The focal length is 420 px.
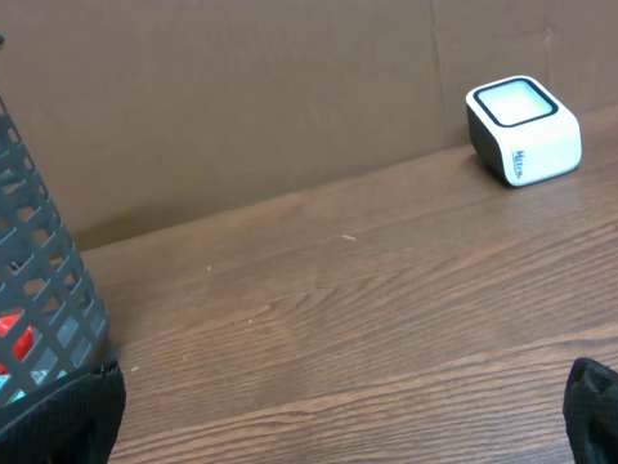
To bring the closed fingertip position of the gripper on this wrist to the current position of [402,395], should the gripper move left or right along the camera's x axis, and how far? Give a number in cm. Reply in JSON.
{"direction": "right", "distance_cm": 5.7}

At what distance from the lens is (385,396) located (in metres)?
0.28

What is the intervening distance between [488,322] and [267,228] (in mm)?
319

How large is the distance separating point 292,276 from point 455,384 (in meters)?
0.21

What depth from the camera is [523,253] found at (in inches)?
14.12

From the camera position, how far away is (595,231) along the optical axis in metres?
0.35

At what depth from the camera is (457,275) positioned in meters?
0.36

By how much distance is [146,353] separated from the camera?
406mm

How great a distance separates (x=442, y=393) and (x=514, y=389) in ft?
0.15

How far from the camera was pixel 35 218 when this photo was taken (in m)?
0.34

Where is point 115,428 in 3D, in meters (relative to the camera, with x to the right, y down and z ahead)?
(-0.041, 0.042, 0.091)

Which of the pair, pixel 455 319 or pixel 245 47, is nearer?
pixel 455 319

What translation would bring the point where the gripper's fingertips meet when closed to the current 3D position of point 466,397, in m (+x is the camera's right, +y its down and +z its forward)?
(0.096, 0.073, 0.166)

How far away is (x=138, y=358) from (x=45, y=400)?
35.8 cm

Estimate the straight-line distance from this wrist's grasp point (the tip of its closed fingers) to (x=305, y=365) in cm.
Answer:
24.5

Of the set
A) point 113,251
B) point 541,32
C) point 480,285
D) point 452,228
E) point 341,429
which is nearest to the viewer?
point 341,429

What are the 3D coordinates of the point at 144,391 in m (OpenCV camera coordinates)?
(-0.138, 0.134, 0.361)

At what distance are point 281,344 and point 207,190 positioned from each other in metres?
0.36

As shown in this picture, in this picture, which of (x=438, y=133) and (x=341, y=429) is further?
(x=438, y=133)

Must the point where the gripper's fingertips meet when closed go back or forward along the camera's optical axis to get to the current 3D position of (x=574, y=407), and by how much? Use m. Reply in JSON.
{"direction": "back", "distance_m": 0.018}

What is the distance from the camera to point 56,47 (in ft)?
1.82

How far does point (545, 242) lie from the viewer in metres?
0.36

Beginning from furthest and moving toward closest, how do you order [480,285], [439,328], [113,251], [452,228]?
[113,251] > [452,228] > [480,285] > [439,328]

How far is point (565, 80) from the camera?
21.59 inches

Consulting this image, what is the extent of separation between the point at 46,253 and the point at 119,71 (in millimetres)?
325

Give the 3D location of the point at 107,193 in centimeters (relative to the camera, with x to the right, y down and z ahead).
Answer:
(-30.5, -5.8, 65.8)
